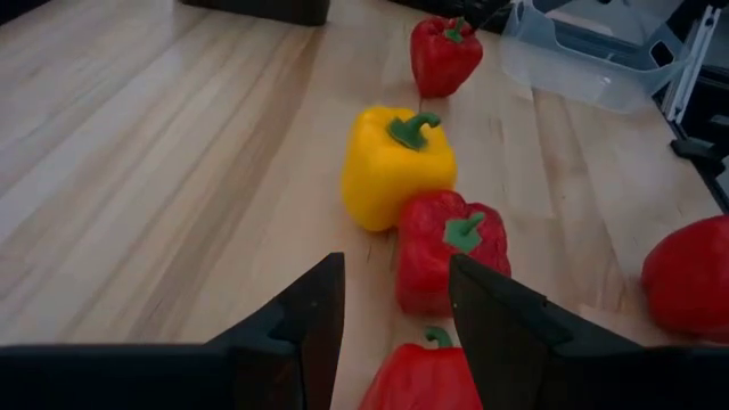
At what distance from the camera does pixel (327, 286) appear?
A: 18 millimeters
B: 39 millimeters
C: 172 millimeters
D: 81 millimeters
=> D
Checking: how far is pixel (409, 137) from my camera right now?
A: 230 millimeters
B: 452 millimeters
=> A
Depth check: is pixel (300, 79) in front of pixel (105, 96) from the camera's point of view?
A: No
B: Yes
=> A
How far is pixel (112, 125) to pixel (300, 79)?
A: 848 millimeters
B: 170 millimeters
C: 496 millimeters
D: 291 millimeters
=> B
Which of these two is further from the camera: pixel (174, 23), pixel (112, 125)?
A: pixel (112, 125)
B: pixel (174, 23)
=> B
